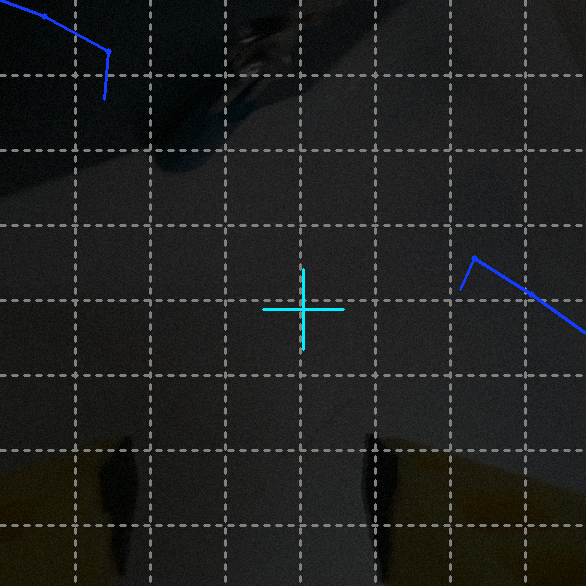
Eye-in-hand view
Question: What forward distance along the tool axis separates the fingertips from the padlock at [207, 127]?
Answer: 3.0 in

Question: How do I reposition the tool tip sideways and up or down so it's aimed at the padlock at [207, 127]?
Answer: 0.4 in left, 1.9 in up

